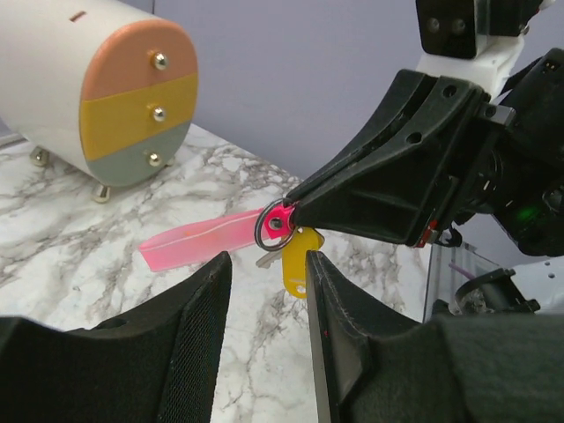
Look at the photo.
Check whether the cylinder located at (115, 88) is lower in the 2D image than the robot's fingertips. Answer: No.
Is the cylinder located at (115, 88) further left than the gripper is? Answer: Yes.
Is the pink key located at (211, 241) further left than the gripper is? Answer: Yes.
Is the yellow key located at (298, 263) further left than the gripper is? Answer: No.
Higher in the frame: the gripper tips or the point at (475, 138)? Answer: In the frame, the point at (475, 138) appears higher than the gripper tips.
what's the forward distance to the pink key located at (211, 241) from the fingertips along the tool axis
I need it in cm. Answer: 3.0 cm.
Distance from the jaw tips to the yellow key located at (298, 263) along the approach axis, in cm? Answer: Approximately 2.7 cm.
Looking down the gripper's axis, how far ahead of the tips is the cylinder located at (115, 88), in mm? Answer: About 307 mm, forward only.
